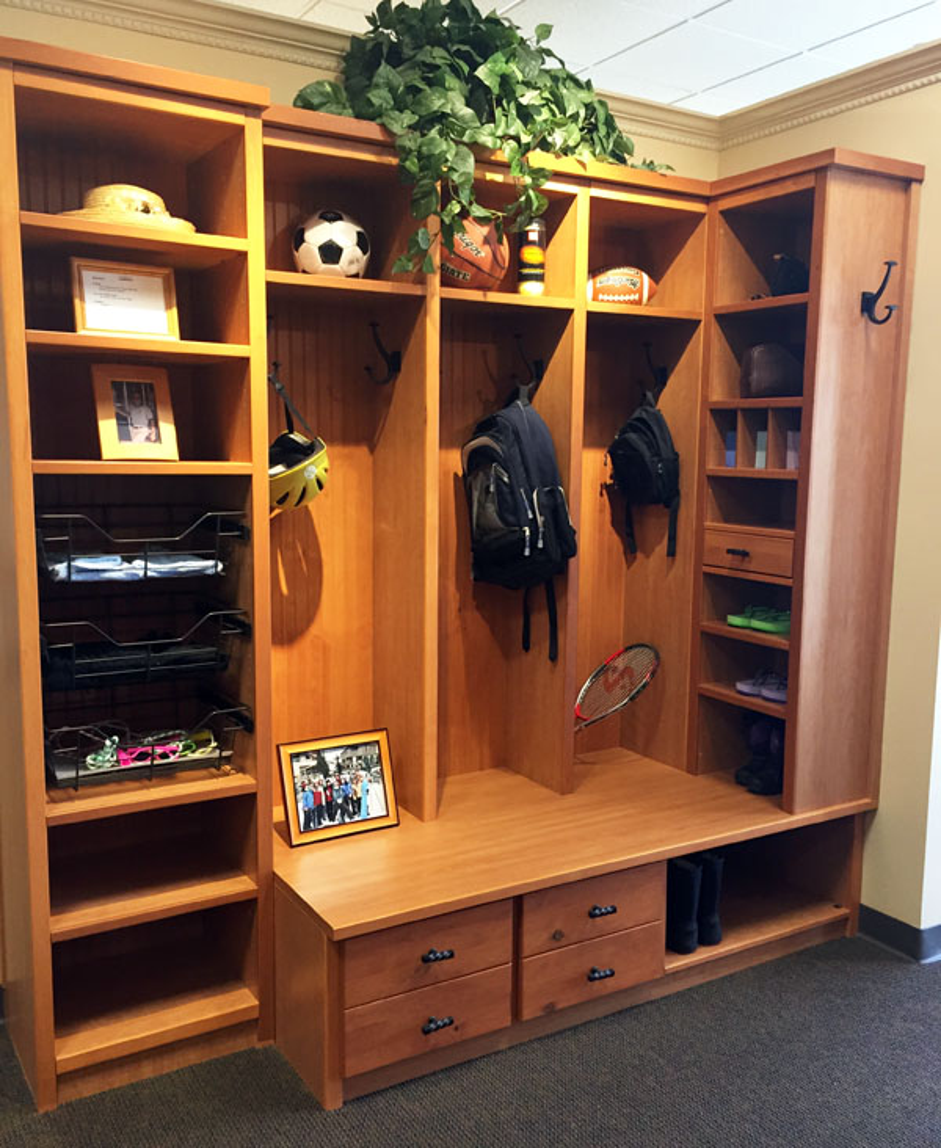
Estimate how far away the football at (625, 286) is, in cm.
318.8
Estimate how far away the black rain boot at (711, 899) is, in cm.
299.6
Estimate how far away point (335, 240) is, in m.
2.678
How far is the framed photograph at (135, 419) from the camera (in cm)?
241.6
